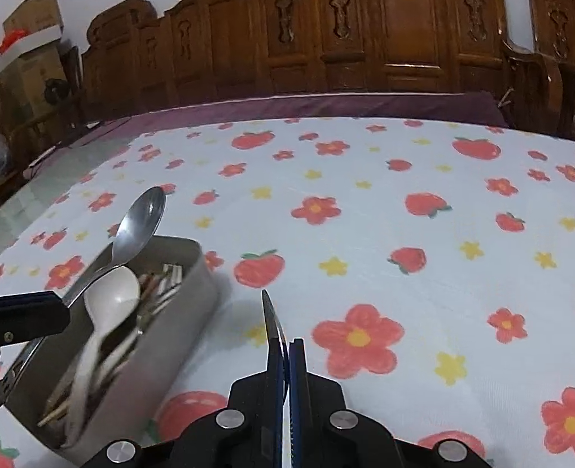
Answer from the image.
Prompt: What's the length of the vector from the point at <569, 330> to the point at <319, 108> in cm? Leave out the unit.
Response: 97.3

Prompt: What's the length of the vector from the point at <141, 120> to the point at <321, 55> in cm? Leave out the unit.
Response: 84.7

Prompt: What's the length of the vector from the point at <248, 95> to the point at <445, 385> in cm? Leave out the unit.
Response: 136.0

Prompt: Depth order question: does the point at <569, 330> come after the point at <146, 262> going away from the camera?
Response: Nope

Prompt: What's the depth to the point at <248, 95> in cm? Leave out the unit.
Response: 135.4

